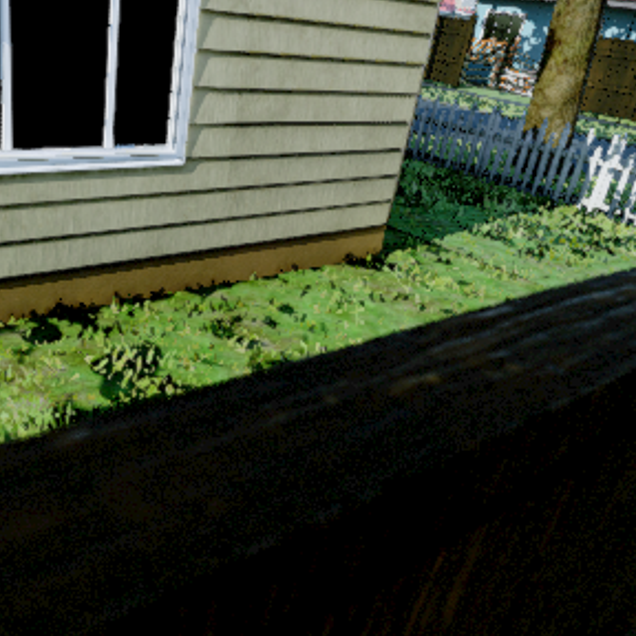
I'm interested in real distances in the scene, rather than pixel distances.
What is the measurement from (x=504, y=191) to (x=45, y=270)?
8500 millimetres

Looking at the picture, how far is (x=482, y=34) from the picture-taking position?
35.0 meters

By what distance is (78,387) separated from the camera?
13.6 feet

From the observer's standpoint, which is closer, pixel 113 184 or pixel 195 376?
pixel 195 376

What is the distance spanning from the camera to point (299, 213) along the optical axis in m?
6.50

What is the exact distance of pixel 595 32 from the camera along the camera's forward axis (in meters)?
14.0

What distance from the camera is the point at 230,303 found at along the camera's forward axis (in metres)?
5.79

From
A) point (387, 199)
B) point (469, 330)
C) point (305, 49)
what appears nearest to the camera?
point (469, 330)

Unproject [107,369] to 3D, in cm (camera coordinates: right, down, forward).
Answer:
(-138, 34, 441)

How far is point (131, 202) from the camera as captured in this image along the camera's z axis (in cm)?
513

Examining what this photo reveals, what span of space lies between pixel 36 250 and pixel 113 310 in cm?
76

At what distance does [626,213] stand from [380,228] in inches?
209

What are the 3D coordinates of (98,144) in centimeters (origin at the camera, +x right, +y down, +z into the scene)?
(-154, -119, 481)

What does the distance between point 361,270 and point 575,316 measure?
6.66 m

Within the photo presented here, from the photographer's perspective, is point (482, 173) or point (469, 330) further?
point (482, 173)

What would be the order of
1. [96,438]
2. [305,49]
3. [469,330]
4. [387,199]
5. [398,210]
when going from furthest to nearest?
1. [398,210]
2. [387,199]
3. [305,49]
4. [469,330]
5. [96,438]

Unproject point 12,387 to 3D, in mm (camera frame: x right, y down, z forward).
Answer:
(-1815, 411, 3931)

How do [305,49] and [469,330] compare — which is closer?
[469,330]

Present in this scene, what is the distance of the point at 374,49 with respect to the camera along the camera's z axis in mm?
6370

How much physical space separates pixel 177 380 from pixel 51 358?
869mm

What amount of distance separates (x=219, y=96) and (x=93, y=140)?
1070 millimetres

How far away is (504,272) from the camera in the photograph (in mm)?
7773

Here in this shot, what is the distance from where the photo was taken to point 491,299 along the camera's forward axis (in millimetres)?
7014
